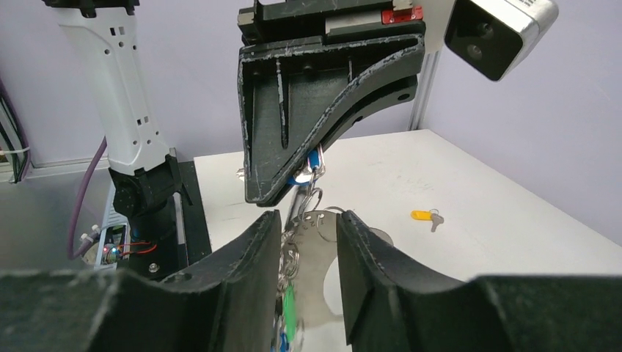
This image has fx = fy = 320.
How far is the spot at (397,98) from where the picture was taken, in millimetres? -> 200 mm.
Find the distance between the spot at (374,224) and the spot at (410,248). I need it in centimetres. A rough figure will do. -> 8 cm.
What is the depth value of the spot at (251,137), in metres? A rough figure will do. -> 0.18 m.
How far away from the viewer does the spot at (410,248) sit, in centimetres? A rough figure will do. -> 54 cm.
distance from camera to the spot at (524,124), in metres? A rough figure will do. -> 0.71 m.
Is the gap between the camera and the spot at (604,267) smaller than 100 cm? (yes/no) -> Yes.
